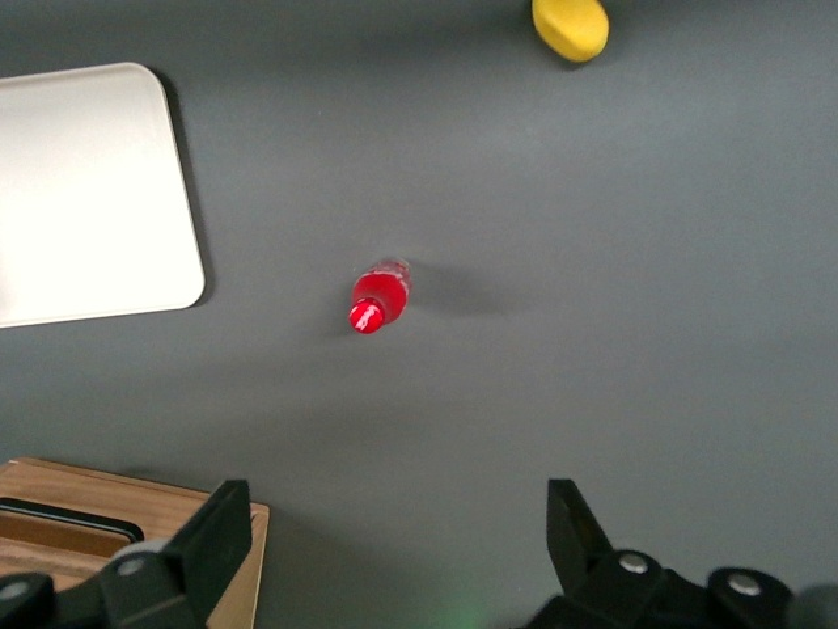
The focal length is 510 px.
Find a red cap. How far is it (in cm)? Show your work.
Location: (368, 313)
Edges: (355, 304), (379, 328)
Span in pixels = sqrt((379 - 355)^2 + (328 - 304)^2) = 34 px
True span: about 2.7 cm
Depth = focal length * true span / span in pixels = 510 * 2.7 / 34 = 40.5 cm
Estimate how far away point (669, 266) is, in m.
0.572
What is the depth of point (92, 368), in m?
0.619
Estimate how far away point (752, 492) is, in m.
0.636
